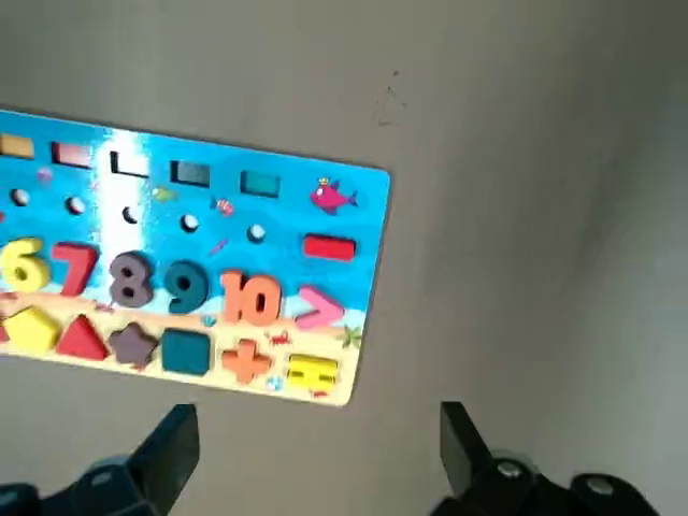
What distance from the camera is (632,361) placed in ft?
0.975

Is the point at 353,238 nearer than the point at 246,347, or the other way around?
the point at 353,238

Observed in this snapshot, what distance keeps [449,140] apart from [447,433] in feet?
0.610

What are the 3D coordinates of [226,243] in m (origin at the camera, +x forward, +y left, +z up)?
(0.284, 0.081, 0.011)

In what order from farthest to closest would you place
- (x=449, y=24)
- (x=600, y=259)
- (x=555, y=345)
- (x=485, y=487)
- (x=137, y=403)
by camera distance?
(x=137, y=403)
(x=555, y=345)
(x=600, y=259)
(x=449, y=24)
(x=485, y=487)

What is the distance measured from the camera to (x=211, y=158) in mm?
266

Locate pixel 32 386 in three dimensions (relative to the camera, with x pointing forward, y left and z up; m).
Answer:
(0.331, 0.251, -0.101)

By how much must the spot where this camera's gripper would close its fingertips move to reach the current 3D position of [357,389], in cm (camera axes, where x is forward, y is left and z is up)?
(16.2, -1.8, -4.4)

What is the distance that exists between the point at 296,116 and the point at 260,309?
13.2 centimetres

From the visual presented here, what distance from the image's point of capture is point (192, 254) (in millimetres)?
288

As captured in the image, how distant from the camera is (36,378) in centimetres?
32.9

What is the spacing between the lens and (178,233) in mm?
283

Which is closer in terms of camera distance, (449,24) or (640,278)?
(449,24)

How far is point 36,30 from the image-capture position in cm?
24.9

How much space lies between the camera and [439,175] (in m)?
0.264

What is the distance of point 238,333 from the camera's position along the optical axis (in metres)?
0.306

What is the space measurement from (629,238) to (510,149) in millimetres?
100

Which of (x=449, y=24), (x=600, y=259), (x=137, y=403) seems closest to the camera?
(x=449, y=24)

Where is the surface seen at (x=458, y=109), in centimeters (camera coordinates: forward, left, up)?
(25.1, -6.8, 9.1)

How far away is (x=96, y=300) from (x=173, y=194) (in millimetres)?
104

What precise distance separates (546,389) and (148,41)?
1.173ft

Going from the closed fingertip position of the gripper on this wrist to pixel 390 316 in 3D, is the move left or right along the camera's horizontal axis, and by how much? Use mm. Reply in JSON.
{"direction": "right", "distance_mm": 41}

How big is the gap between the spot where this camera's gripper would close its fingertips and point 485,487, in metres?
0.077

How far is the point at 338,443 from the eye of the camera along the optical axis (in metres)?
0.334

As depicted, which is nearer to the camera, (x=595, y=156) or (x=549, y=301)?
(x=595, y=156)

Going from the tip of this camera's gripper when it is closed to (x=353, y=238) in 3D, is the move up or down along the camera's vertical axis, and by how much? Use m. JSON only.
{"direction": "up", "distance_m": 0.069}

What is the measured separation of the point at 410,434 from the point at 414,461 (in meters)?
0.027
